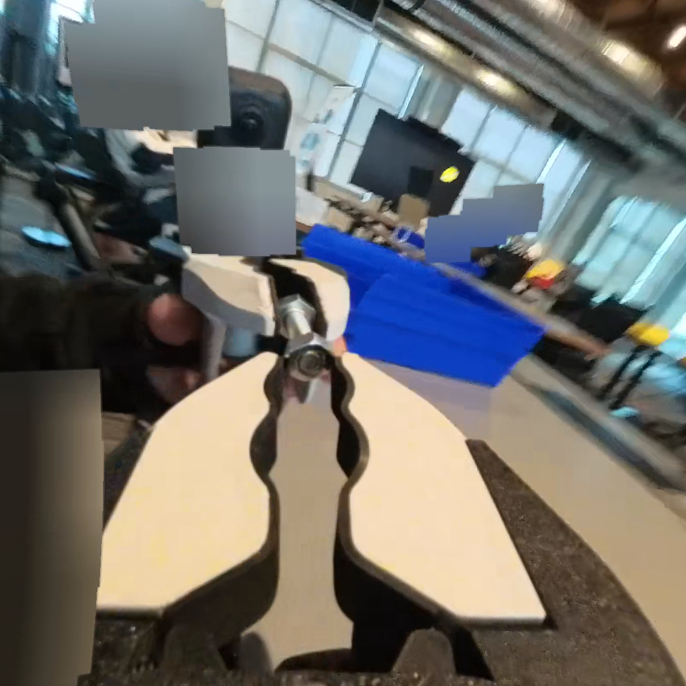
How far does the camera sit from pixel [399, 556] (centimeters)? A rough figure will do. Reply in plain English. About 7 cm.
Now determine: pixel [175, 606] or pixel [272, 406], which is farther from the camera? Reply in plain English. Farther: pixel [272, 406]
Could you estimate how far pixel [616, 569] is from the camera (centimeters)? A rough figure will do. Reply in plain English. That's 35 cm.
